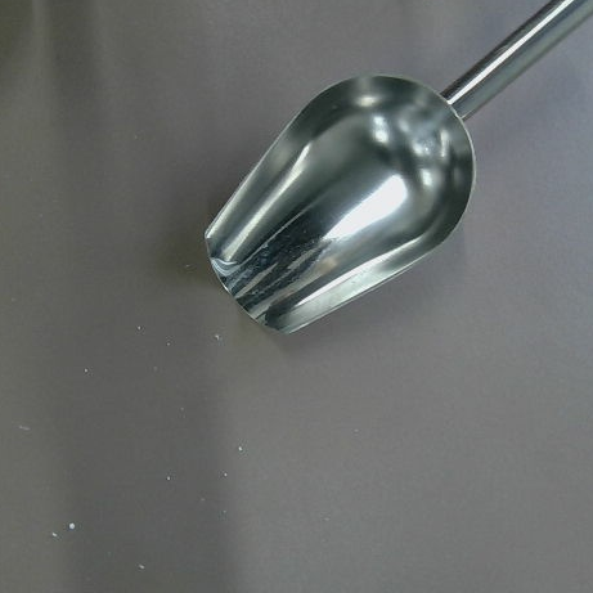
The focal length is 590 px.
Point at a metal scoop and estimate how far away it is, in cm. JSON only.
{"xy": [338, 207], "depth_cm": 30.6}
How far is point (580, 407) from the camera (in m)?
0.328
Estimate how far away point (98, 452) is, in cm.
32.9
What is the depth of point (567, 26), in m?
0.288
